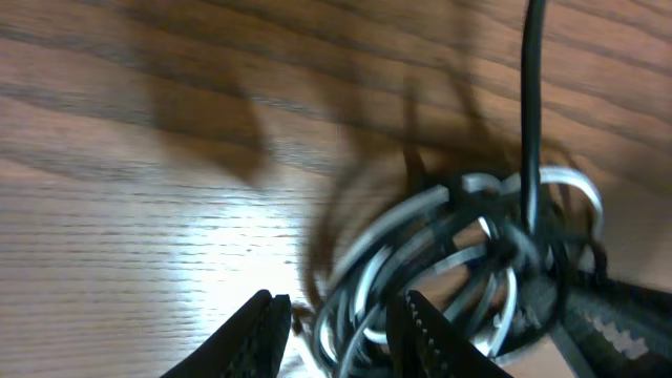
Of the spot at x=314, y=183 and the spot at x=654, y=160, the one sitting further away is the spot at x=654, y=160.
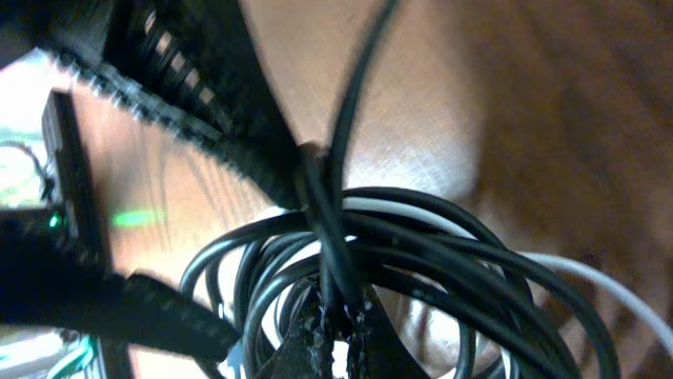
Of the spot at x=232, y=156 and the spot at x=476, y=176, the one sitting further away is the spot at x=476, y=176.
